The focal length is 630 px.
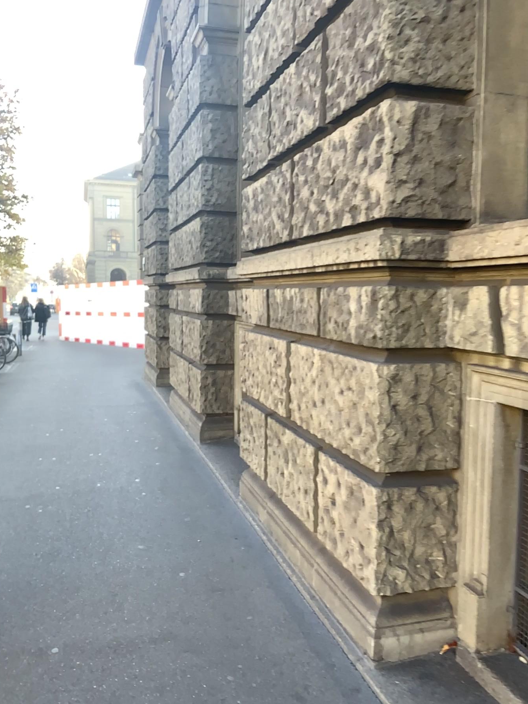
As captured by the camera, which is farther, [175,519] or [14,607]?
[175,519]

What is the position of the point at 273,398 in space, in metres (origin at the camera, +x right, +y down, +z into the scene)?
(0.05, 0.28, 3.83)

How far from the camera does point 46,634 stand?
2892 millimetres

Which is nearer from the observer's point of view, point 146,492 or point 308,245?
point 308,245

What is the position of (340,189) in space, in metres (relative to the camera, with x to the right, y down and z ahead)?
(0.33, -0.71, 2.74)

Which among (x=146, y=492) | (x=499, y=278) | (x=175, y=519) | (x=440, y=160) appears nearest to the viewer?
(x=499, y=278)

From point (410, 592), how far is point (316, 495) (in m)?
0.68

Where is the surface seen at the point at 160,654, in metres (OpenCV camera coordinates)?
(-0.44, 1.31, 2.73)

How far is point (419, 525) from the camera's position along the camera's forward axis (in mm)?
2617

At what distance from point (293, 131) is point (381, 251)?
3.68 feet

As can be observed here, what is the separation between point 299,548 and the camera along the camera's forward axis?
3.49 m

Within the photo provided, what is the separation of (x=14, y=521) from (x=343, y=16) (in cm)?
367

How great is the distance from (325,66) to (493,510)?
6.91 ft

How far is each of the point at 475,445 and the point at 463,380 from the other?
0.26 m

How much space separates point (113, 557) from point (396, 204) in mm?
2584

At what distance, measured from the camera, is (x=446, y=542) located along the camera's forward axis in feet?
8.63

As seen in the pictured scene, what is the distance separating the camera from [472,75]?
246 centimetres

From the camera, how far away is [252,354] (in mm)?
4316

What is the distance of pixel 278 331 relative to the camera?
3740mm

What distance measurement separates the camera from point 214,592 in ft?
10.7

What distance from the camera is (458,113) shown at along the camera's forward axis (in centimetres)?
247

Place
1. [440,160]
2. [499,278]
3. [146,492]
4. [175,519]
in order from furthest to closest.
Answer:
[146,492] > [175,519] > [440,160] > [499,278]

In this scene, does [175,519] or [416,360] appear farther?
[175,519]
